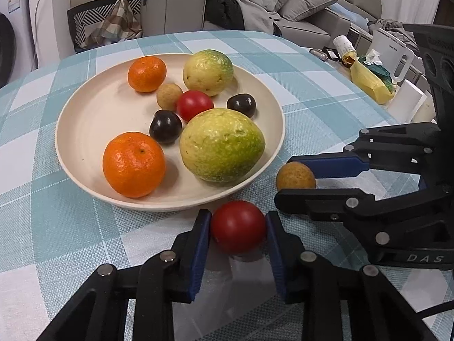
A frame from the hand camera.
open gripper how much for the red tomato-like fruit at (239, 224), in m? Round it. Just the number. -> 0.03
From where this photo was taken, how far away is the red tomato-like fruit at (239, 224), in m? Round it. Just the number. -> 0.10
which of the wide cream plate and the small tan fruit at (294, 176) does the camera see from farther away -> wide cream plate
